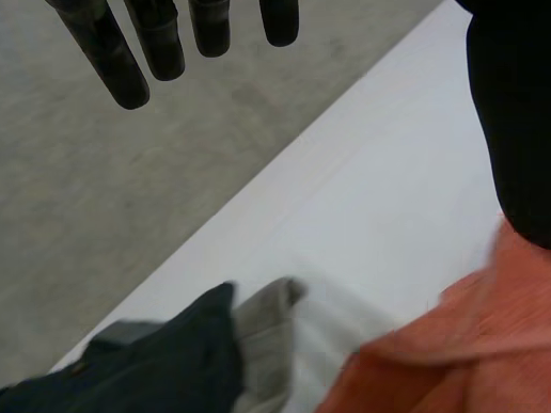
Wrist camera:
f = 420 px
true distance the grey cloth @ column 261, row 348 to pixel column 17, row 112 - 0.42 m
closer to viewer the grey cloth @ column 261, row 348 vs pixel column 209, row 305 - the grey cloth @ column 261, row 348
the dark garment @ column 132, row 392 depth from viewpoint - 0.30 m
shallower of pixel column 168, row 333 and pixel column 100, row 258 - pixel column 168, row 333
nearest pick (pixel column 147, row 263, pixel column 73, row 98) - pixel column 73, row 98
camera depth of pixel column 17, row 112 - 0.52 m
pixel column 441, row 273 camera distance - 0.32 m
